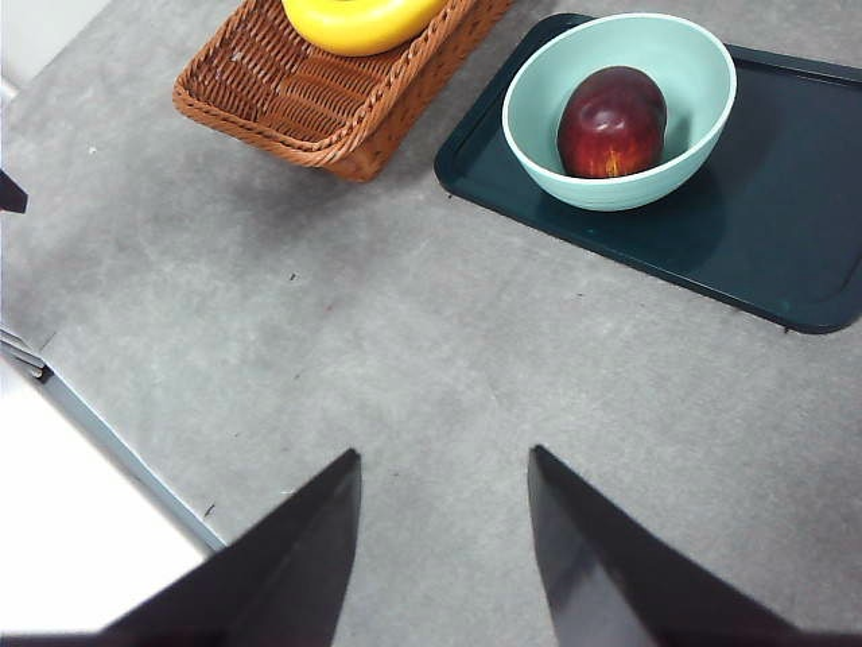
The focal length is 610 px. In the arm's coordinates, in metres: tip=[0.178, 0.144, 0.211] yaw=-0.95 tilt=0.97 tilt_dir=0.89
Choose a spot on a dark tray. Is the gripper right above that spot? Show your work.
Dark tray: at (758, 235)
Where the gripper would land: (590, 595)
Error right in the image ≈ 0.111 m
Error up in the image ≈ 0.171 m
Image right, in the arm's axes = (cos(yaw), sin(yaw)) = (cos(-0.95), sin(-0.95)) = (0.582, -0.813)
Image up, in the arm's axes = (-sin(yaw), cos(yaw)) = (0.813, 0.582)
Move = error right * image right + error up * image up = 0.111 * (0.582, -0.813) + 0.171 * (0.813, 0.582) = (0.204, 0.009) m
Goal = tip + move = (0.178, 0.144) + (0.204, 0.009) = (0.382, 0.153) m
Length of the move = sqrt(0.204^2 + 0.009^2) = 0.204 m
Lined up (within 0.02 m)? 0.204 >= 0.02, so no
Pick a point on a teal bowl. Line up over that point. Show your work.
Teal bowl: at (687, 61)
Where the gripper would land: (590, 595)
Error right in the image ≈ 0.094 m
Error up in the image ≈ 0.264 m
Image right, in the arm's axes = (cos(yaw), sin(yaw)) = (cos(-0.95), sin(-0.95)) = (0.582, -0.813)
Image up, in the arm's axes = (-sin(yaw), cos(yaw)) = (0.813, 0.582)
Move = error right * image right + error up * image up = 0.094 * (0.582, -0.813) + 0.264 * (0.813, 0.582) = (0.269, 0.077) m
Goal = tip + move = (0.178, 0.144) + (0.269, 0.077) = (0.447, 0.221) m
Length of the move = sqrt(0.269^2 + 0.077^2) = 0.280 m
Lined up before moving (within 0.02 m)? 0.280 >= 0.02, so no
